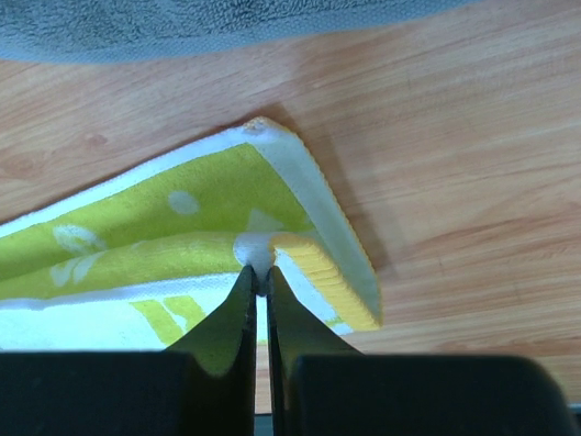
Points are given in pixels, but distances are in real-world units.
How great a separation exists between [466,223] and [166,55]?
0.448ft

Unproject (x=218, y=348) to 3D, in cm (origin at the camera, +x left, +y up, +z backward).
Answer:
(1.4, -2.5, -7.9)

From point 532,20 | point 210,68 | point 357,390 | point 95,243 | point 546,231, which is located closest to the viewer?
point 357,390

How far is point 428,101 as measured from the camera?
150mm

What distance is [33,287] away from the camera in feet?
0.81

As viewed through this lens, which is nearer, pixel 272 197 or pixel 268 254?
pixel 268 254

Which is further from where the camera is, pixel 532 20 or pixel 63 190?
pixel 63 190

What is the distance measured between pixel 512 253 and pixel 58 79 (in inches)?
8.00

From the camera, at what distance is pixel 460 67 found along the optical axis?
0.461 ft

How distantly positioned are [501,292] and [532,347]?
0.173ft

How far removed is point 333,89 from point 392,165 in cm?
3.9

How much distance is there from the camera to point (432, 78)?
0.473ft

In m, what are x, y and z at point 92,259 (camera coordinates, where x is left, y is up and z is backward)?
(0.107, -0.023, -0.224)

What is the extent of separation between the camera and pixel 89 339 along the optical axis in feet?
0.88

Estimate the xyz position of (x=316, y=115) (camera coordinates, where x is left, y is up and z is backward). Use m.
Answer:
(-0.010, 0.038, -0.158)

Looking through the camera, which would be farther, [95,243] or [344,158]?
[95,243]

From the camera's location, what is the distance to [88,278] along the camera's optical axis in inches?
8.83

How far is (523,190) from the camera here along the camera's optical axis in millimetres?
170

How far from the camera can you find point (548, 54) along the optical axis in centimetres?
13.5

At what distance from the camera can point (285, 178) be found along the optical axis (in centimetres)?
17.4

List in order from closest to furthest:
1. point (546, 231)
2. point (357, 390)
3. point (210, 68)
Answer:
point (357, 390) < point (210, 68) < point (546, 231)

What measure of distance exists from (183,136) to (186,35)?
1.78 inches

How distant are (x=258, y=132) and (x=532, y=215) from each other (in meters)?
0.12
